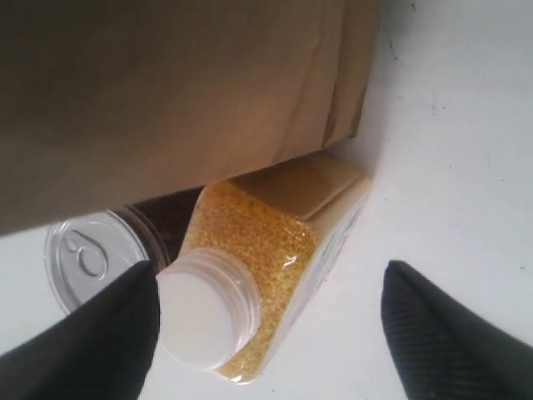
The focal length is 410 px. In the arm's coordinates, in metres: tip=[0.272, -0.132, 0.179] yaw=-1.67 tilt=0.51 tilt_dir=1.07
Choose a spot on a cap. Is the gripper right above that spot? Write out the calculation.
Cap: at (200, 313)
Going straight down, the gripper lands at: (318, 249)
Error right in the picture ≈ -0.030 m
Error up in the picture ≈ -0.017 m
Picture right, in the arm's axes = (cos(yaw), sin(yaw)) = (cos(-1.67), sin(-1.67)) = (-0.099, -0.995)
Picture up, in the arm's axes = (-sin(yaw), cos(yaw)) = (0.995, -0.099)
Move = error right * picture right + error up * picture up = -0.030 * (-0.099, -0.995) + (-0.017) * (0.995, -0.099) = (-0.014, 0.032) m
Goal = tip + move = (0.272, -0.132) + (-0.014, 0.032) = (0.258, -0.100) m
Length of the move = sqrt((-0.014)^2 + 0.032^2) = 0.035 m
Lined up (within 0.02 m)? 0.035 >= 0.02, so no
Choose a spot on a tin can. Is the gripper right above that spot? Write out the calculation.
Tin can: at (87, 253)
Going straight down, the gripper lands at: (318, 249)
Error right in the picture ≈ -0.129 m
Error up in the picture ≈ -0.023 m
Picture right, in the arm's axes = (cos(yaw), sin(yaw)) = (cos(-1.67), sin(-1.67)) = (-0.099, -0.995)
Picture up, in the arm's axes = (-sin(yaw), cos(yaw)) = (0.995, -0.099)
Move = error right * picture right + error up * picture up = -0.129 * (-0.099, -0.995) + (-0.023) * (0.995, -0.099) = (-0.010, 0.131) m
Goal = tip + move = (0.272, -0.132) + (-0.010, 0.131) = (0.262, -0.001) m
Length of the move = sqrt((-0.010)^2 + 0.131^2) = 0.131 m
Lined up (within 0.02 m)? 0.131 >= 0.02, so no
